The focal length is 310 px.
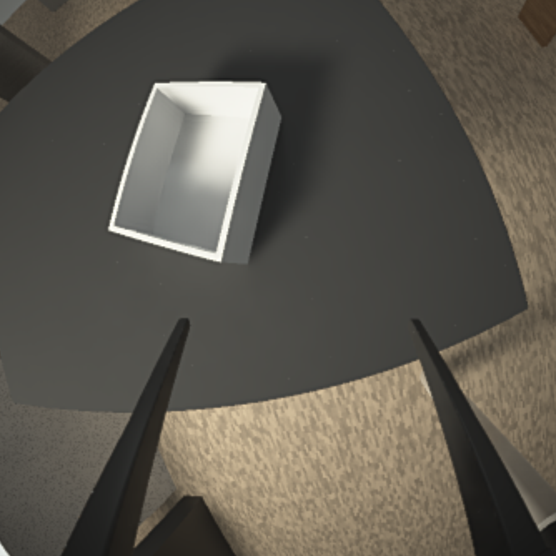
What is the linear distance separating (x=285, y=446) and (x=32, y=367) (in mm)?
1038

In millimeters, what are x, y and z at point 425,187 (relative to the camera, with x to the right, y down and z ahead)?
(151, -87, 278)

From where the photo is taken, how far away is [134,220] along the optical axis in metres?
0.307

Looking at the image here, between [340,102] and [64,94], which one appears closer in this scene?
[340,102]

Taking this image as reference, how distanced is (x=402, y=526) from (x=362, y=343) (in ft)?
4.849

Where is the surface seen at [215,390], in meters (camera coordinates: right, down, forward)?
(-0.070, 0.131, 0.333)

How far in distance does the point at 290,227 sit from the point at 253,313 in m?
0.098

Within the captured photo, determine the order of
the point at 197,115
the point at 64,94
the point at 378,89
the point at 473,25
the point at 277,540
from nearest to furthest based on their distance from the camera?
the point at 378,89, the point at 197,115, the point at 64,94, the point at 473,25, the point at 277,540

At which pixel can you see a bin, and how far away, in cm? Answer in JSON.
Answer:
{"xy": [198, 168], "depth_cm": 32.9}

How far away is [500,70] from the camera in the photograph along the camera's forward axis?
90.8 cm

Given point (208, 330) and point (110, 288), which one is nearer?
point (208, 330)

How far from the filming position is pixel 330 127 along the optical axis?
29.7 cm

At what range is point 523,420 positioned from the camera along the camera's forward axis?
947mm

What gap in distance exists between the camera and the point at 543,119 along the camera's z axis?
876mm

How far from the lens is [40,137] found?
0.411 meters

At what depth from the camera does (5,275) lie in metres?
0.433

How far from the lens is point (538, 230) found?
92.4 centimetres

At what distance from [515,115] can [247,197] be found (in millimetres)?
1376
